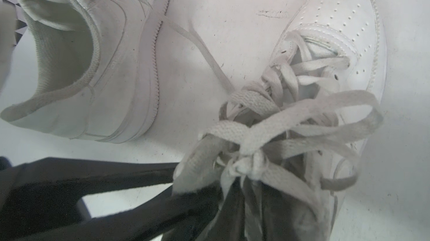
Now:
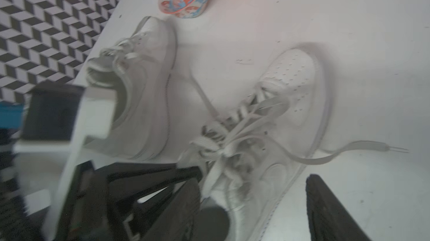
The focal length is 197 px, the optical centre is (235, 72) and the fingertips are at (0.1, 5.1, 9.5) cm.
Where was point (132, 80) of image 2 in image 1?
[102, 21]
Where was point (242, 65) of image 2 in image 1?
[268, 18]
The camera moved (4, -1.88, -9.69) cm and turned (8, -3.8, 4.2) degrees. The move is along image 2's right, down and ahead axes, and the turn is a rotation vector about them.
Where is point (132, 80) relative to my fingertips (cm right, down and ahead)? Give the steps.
Same point in image 1: (102, 21)
Lens distortion: small, but non-square pixels can throw off triangulation
Estimated depth ≈ 30.2 cm
Right of the camera ≈ -16.0 cm
Down from the camera ≈ 1.1 cm
Offset = (right, down, depth) - fingertips = (-16.0, 1.1, 30.2) - (0.1, 5.1, 9.5) = (-16.1, -4.0, 20.7) cm
Between the fingers? no
